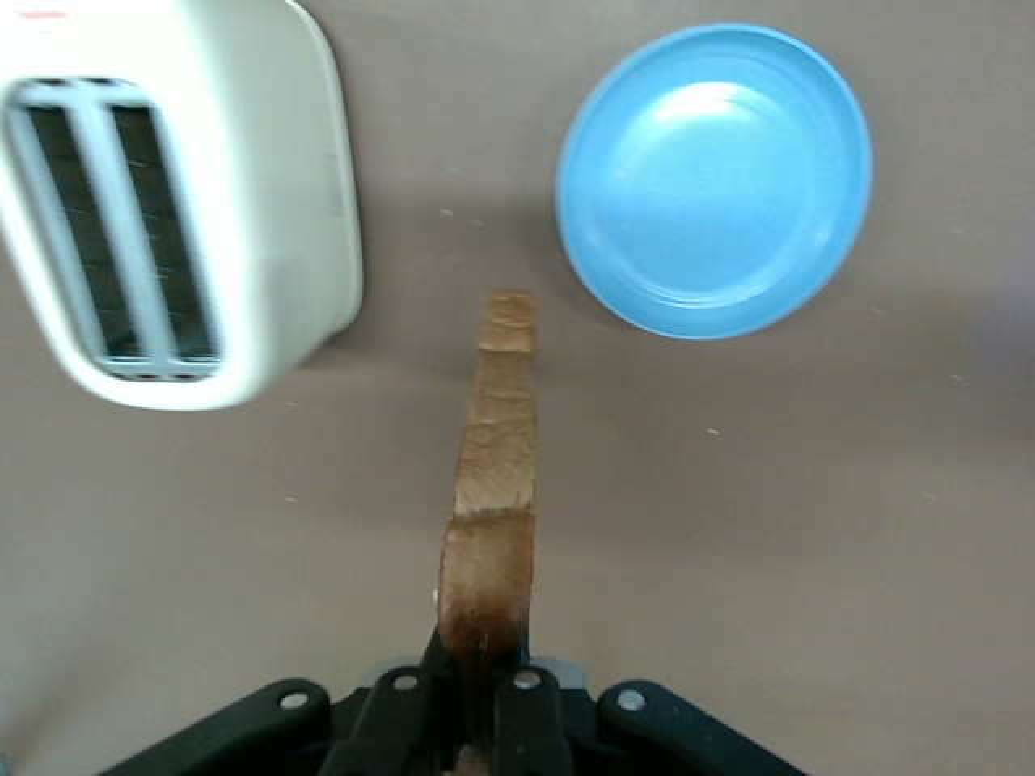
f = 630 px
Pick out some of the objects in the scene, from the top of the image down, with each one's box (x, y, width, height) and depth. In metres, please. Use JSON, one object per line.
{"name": "white toaster", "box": [0, 0, 362, 411], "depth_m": 0.320}
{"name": "blue plate", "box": [556, 24, 316, 316], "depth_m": 0.418}

